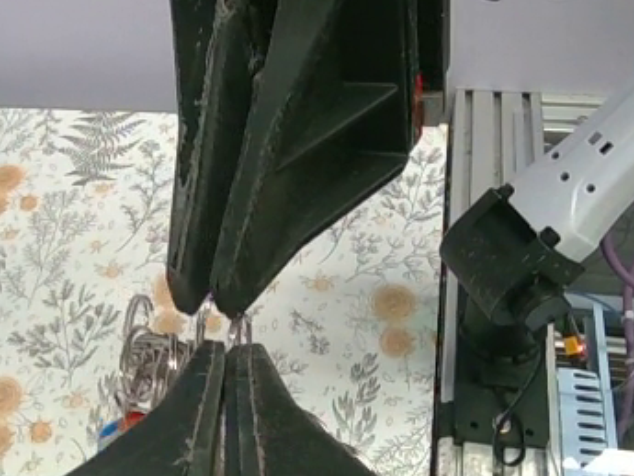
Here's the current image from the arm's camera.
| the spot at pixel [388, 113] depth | 20.1cm |
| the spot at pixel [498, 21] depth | 76.2cm |
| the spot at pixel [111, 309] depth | 65.0cm |
